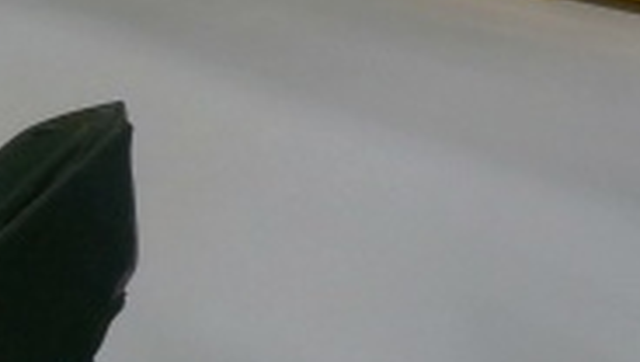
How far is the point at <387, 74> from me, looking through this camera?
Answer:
0.30 m.
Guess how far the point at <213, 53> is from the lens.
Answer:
0.32 m.
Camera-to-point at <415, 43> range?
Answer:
0.31 m.
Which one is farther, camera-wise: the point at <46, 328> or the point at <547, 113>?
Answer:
The point at <547, 113>.
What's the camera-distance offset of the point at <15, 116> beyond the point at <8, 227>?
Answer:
0.22 m.
